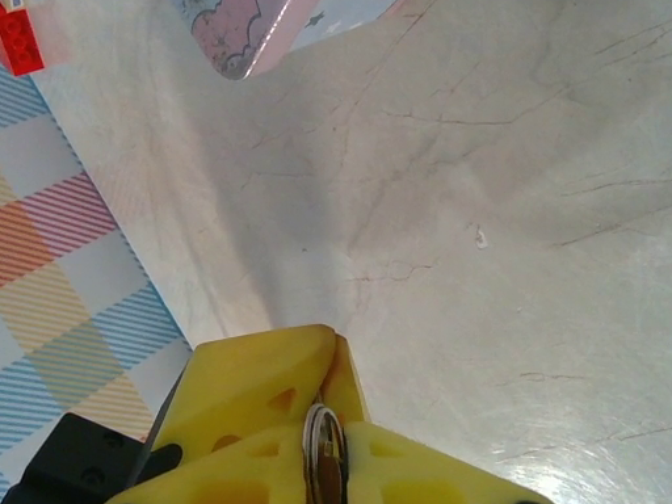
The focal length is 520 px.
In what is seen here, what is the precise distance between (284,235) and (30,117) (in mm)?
499

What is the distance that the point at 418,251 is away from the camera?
25.5 centimetres

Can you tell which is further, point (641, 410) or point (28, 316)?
point (28, 316)

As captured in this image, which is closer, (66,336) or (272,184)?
(272,184)

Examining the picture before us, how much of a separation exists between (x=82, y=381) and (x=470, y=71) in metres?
0.638

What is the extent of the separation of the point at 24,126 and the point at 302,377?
2.267 feet

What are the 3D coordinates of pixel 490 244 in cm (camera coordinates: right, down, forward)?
(6.5, -0.3, 21.9)

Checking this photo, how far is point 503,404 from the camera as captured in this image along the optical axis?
26.4cm

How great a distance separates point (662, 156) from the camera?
15.5 cm

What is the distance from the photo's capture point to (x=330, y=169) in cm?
27.2

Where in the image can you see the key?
[326, 490]

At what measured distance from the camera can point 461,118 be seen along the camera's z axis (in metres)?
0.199

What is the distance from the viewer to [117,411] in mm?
667

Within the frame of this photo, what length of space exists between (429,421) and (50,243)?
545 millimetres

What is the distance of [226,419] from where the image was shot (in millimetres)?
100

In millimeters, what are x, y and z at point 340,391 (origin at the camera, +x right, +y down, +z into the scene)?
(1, 29, 106)

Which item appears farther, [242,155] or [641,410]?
[242,155]

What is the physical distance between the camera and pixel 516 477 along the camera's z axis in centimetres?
28.5
